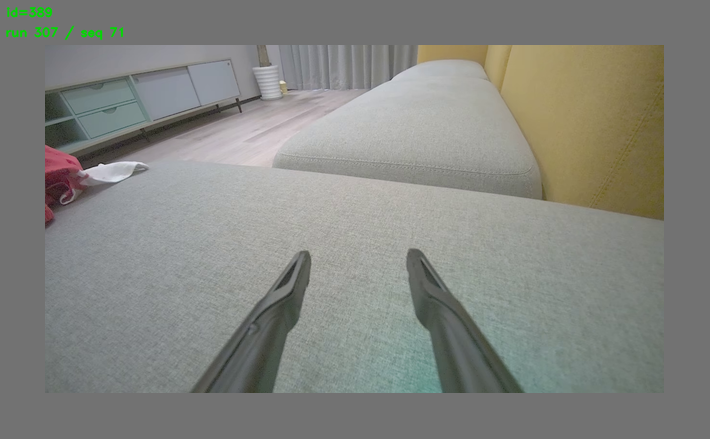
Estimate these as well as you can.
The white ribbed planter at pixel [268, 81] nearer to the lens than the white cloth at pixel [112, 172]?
No

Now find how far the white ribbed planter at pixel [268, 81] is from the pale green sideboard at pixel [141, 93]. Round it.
It comes to 163 cm.

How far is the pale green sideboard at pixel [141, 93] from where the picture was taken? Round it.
About 168 cm.

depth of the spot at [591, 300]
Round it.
Close to 14 cm.

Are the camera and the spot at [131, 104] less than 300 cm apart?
Yes

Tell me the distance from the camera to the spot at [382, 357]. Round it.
About 12 cm from the camera.

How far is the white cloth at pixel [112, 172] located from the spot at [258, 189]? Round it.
That's roughly 29 cm.

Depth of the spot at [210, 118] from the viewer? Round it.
I'd estimate 245 cm.

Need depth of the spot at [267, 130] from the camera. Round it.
The depth is 193 cm.

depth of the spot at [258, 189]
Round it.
Roughly 29 cm from the viewpoint.

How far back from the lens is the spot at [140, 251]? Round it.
Maybe 21 cm.

